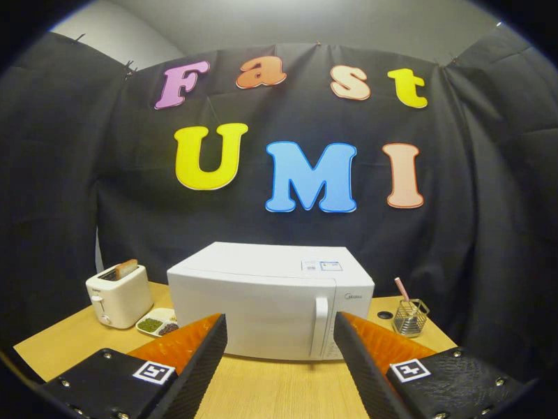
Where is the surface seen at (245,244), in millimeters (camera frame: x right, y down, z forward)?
(-91, 110, 617)

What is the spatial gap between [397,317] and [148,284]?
2.610 ft

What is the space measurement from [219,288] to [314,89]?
0.937 m

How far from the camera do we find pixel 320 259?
1.616 feet

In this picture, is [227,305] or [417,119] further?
[417,119]

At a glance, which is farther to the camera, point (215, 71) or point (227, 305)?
point (215, 71)

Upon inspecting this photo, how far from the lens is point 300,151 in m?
0.850

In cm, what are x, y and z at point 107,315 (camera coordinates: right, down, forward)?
(-48.1, 32.1, 42.7)

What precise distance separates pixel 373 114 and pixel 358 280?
80.0 cm

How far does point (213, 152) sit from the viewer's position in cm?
88.7

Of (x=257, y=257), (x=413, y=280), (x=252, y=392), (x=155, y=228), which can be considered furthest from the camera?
(x=155, y=228)

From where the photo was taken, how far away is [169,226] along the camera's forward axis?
0.883m

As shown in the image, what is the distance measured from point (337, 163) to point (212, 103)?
631 mm

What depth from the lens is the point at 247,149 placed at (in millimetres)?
877

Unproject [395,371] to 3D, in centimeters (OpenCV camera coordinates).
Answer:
(4.6, 7.2, 5.8)

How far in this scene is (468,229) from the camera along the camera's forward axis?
65.4 cm

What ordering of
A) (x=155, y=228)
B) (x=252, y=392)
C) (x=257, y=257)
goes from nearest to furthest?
(x=252, y=392)
(x=257, y=257)
(x=155, y=228)

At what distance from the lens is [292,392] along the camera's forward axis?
29.6 cm

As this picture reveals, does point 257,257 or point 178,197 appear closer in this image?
point 257,257

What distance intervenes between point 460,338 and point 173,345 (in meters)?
1.112

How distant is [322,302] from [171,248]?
0.739 m

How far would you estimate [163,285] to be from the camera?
2.608 feet

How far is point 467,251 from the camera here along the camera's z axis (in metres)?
0.644
